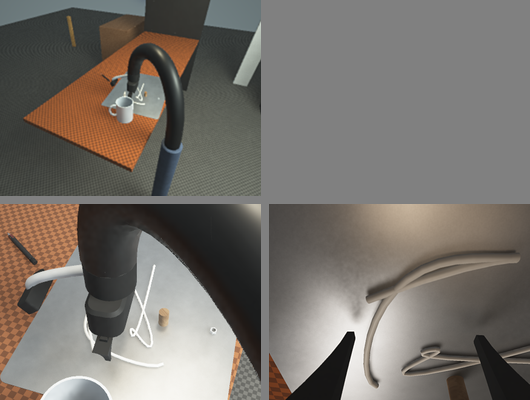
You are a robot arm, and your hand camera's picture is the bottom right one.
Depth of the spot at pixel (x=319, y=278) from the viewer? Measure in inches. 4.2 inches
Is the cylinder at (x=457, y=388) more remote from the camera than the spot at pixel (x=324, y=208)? yes
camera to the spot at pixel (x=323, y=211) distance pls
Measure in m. 0.085 metres
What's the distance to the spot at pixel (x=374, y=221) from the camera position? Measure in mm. 87 millimetres
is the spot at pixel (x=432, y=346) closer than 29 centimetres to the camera yes
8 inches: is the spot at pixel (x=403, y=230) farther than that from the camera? no
